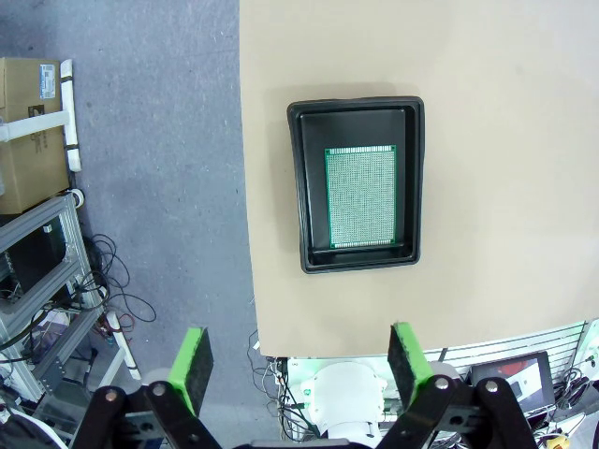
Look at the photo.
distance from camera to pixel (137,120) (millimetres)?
1172
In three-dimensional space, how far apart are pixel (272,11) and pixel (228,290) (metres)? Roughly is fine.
1.29
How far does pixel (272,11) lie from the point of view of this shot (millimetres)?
302
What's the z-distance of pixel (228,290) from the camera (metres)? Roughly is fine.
1.46
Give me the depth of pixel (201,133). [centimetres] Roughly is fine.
119
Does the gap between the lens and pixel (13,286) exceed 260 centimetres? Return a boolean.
false
